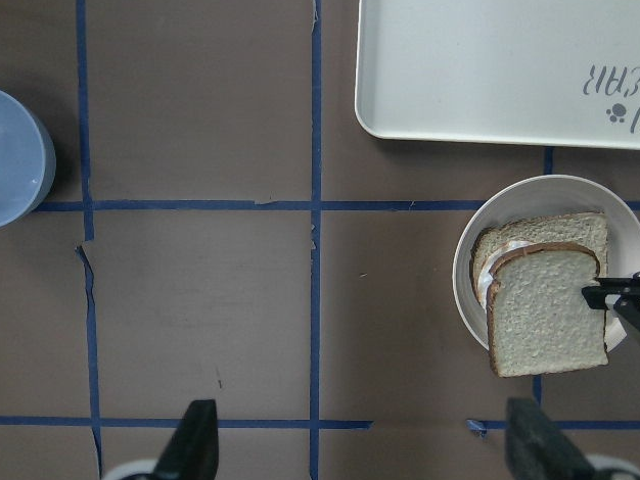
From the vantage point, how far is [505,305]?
45.2 cm

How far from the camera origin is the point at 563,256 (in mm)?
446

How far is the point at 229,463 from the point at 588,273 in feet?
1.385

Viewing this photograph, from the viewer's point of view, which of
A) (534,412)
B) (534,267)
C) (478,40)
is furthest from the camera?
(478,40)

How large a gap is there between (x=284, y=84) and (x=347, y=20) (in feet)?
0.294

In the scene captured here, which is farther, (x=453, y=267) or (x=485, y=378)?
(x=485, y=378)

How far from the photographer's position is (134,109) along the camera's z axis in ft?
1.613

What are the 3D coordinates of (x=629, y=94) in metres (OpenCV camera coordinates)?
(0.317, -0.149, 0.480)

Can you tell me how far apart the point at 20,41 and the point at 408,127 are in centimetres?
41.0

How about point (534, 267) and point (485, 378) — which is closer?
point (534, 267)

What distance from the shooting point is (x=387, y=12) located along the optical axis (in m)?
0.476

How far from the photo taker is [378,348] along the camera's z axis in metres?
0.510

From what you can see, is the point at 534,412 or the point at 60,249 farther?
the point at 60,249

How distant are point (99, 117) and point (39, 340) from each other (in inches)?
9.84

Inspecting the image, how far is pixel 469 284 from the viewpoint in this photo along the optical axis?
19.62 inches

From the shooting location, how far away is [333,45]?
0.482 metres

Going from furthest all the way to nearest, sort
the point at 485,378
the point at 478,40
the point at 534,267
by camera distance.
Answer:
the point at 485,378 > the point at 478,40 > the point at 534,267

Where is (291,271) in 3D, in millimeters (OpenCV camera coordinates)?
(-30, 33, 503)

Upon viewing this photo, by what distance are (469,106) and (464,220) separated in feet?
0.382

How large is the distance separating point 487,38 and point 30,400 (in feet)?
2.043

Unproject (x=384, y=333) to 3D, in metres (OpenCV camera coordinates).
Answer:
(0.070, 0.101, 0.508)

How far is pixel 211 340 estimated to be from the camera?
0.512 m

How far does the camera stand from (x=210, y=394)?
51.7cm
